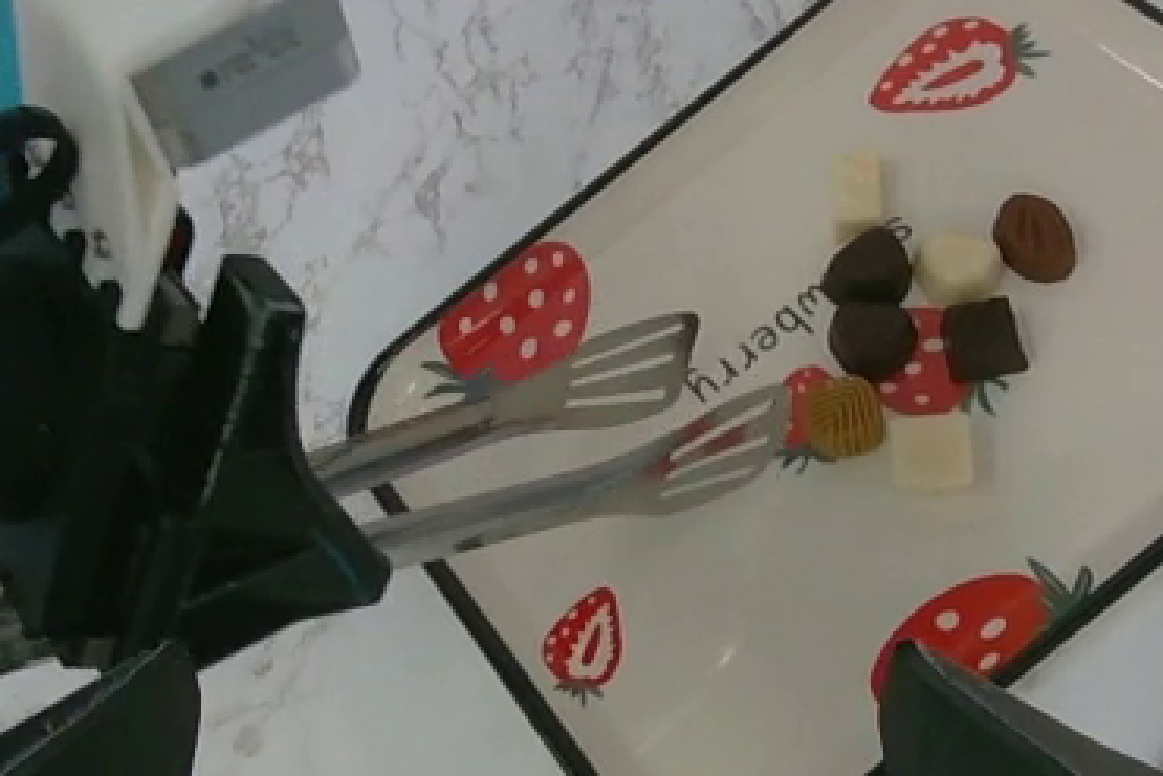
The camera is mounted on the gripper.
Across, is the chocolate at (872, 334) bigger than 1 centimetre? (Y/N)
Y
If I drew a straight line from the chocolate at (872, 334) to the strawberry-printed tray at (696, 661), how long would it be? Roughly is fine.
14 centimetres
